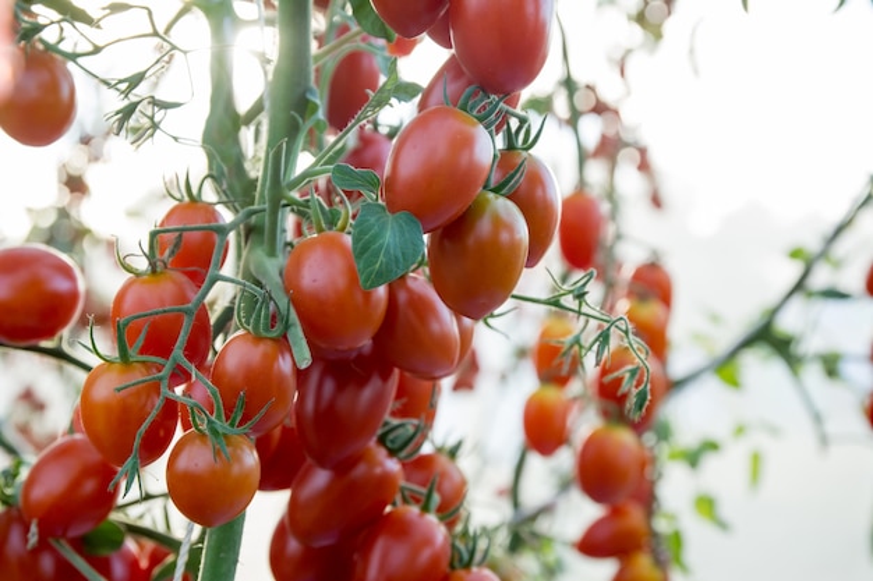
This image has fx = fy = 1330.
The z-distance from the camera to the small green leaflet at (385, 244) is 441 mm.
The estimated width of the small green leaflet at (385, 244) is 24 mm.
Measured across, the red tomato at (437, 166) comes to 33 mm.
Between the red tomato at (437, 166) and the small green leaflet at (385, 244), the distance is 31 mm.
